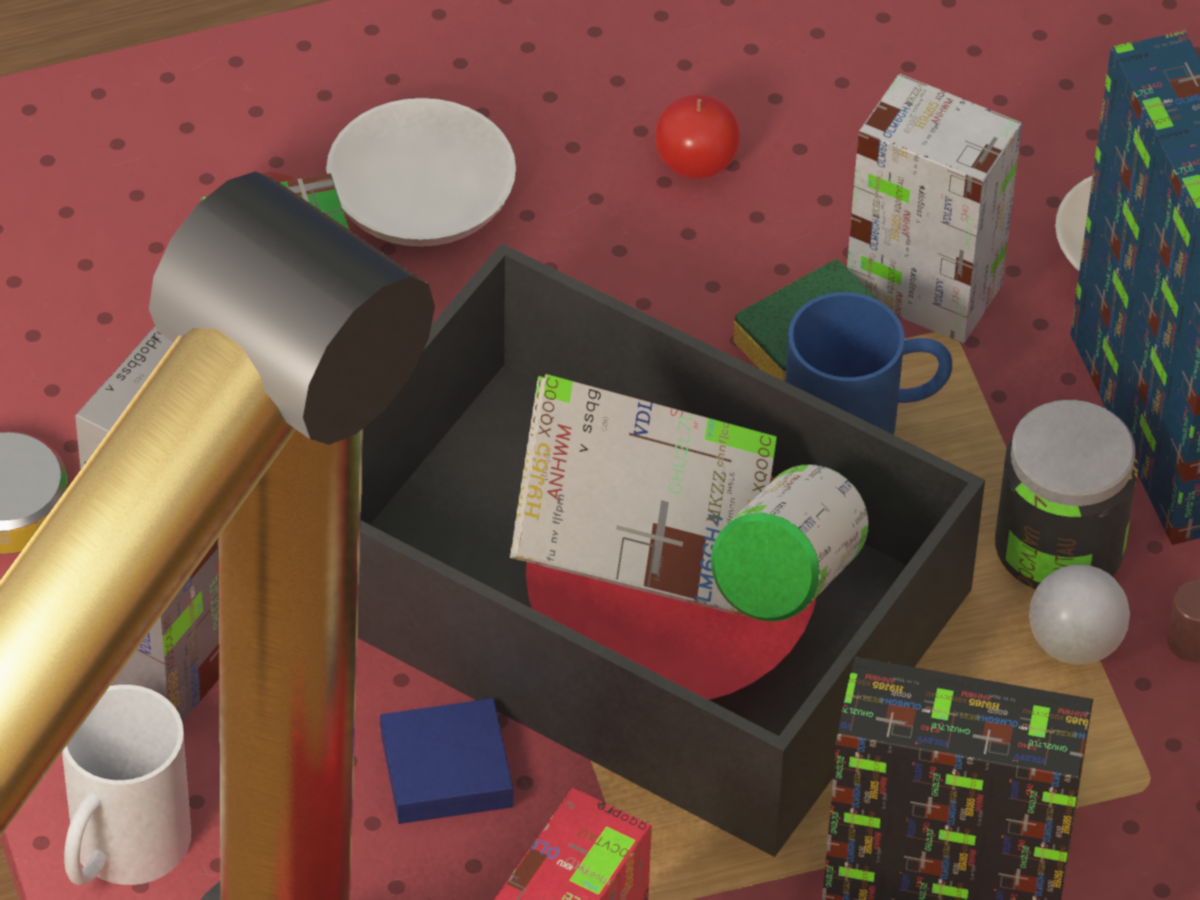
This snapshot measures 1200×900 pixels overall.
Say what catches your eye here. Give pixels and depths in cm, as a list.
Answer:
- jar (1065,491): 332.1 cm
- ball (1079,614): 332.2 cm

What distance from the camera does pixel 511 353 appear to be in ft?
11.506

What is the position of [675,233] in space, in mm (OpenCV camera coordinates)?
(54, -155, 3605)

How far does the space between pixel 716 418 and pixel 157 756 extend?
45.9 cm

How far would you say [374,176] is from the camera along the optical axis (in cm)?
362.7

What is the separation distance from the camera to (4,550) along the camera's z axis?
11.172ft

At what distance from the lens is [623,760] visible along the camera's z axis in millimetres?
3292

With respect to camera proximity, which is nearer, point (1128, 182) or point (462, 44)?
point (1128, 182)

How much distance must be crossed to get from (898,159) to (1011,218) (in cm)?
20.7

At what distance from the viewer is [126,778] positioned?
328.3 cm

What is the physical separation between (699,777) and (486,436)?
34.8 centimetres

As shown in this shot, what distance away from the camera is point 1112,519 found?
3350 mm

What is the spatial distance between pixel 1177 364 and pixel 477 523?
48.9cm

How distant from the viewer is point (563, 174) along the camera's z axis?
363.8cm

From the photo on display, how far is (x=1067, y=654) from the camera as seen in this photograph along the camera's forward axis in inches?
131.37

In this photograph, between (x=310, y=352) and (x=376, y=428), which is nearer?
(x=310, y=352)

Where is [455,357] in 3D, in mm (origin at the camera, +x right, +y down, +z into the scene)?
(-99, -63, 3433)

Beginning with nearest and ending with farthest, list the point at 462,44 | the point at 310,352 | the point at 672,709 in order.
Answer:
the point at 310,352
the point at 672,709
the point at 462,44
